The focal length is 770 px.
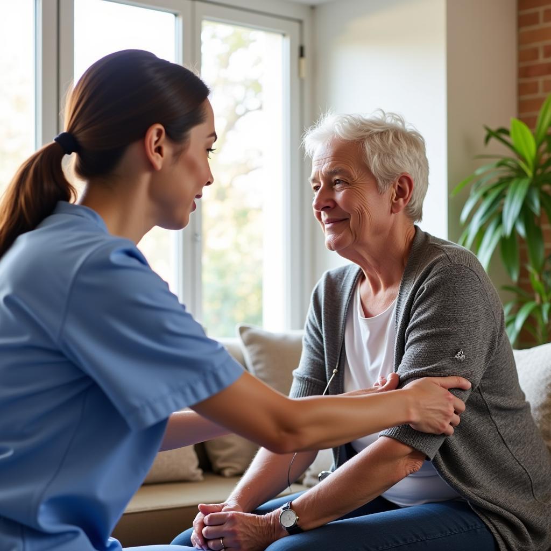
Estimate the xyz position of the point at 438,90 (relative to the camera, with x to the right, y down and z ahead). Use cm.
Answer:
(75, -85, 352)

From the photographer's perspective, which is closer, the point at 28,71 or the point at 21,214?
the point at 21,214

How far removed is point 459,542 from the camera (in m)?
1.60

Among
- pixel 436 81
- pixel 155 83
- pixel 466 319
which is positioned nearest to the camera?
pixel 155 83

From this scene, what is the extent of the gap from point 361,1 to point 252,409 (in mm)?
3193

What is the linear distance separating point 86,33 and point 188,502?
2.08 meters

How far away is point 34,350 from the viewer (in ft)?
3.43

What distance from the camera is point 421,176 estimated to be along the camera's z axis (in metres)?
1.91

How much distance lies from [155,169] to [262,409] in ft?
1.40

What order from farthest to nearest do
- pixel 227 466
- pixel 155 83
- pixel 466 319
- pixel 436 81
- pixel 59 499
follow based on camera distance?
pixel 436 81
pixel 227 466
pixel 466 319
pixel 155 83
pixel 59 499

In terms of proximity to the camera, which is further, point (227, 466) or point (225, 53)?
point (225, 53)

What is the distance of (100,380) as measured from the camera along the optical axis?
1.02 meters

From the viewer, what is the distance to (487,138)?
3473mm

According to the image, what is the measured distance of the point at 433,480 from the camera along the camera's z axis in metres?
1.72

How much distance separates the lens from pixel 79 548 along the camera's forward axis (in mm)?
1061

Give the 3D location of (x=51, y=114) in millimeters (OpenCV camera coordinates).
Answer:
(-951, -681, 3258)

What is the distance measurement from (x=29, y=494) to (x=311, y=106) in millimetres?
3381

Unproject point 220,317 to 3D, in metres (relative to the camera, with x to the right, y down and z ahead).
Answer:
(-0.38, 0.29, 5.29)

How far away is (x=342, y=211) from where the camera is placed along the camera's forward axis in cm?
190

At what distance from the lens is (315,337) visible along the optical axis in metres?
2.02

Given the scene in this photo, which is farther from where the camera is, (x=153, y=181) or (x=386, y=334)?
(x=386, y=334)

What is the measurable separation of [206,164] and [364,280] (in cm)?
78

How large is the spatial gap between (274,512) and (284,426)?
1.73ft
